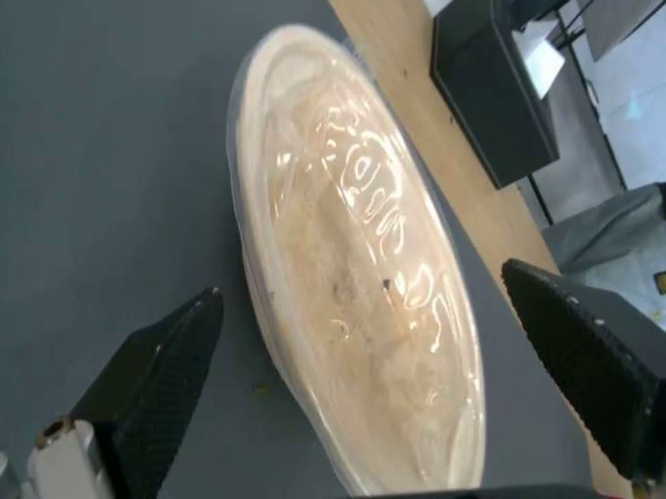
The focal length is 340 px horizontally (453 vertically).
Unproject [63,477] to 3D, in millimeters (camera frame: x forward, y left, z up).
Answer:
(61, 49, -30)

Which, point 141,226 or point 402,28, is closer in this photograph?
point 141,226

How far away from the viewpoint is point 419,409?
0.673 ft

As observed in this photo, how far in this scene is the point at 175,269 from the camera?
0.164m

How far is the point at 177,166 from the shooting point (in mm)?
176

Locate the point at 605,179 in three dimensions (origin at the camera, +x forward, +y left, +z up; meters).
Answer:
(2.353, -1.901, 0.404)

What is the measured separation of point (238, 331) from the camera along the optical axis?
0.590 ft

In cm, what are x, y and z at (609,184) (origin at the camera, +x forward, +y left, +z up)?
(234.6, -191.9, 37.7)

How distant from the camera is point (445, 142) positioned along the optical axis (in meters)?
0.445

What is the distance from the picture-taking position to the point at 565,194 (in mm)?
2530

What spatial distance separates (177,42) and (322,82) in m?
0.088

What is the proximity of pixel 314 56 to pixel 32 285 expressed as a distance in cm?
14.2

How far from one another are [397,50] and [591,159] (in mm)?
2656

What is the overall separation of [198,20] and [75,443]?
201mm

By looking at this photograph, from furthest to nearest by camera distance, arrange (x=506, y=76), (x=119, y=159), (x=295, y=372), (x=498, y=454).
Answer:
(x=506, y=76) > (x=498, y=454) > (x=119, y=159) > (x=295, y=372)

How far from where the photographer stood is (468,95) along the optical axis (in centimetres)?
45.6

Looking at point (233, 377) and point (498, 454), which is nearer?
point (233, 377)

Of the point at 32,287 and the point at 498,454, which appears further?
the point at 498,454

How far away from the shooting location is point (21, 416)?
0.379 feet

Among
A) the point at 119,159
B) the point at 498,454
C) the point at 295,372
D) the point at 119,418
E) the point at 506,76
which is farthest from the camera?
the point at 506,76

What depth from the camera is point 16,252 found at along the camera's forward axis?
0.124 meters

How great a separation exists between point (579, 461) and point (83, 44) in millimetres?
701

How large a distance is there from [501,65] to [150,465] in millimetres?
476
